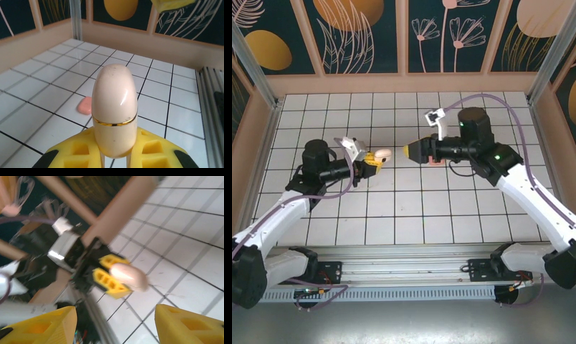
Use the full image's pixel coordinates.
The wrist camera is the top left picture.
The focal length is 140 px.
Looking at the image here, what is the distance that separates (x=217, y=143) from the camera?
35.5 centimetres

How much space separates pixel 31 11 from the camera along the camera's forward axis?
55.5 centimetres

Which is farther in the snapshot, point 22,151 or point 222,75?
point 222,75

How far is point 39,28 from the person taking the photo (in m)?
0.61

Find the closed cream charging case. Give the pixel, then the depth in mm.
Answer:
[113,108], 56 mm

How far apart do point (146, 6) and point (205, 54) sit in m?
0.36

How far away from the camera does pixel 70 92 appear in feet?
1.51

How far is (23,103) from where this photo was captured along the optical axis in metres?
0.41

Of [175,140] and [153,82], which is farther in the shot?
[153,82]

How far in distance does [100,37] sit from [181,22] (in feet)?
1.41

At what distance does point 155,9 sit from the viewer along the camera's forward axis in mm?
640

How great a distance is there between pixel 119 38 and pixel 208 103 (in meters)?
0.53

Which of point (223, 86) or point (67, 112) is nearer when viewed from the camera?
point (67, 112)

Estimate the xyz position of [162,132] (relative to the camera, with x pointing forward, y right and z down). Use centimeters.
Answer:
(36.7, 13.6, 12.6)

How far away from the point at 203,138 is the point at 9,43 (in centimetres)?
70.6

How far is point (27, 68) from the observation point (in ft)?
1.80

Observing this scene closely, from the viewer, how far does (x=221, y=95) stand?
1.635 ft

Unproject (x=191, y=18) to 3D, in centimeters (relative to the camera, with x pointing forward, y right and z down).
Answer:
(60.4, 35.2, -29.1)
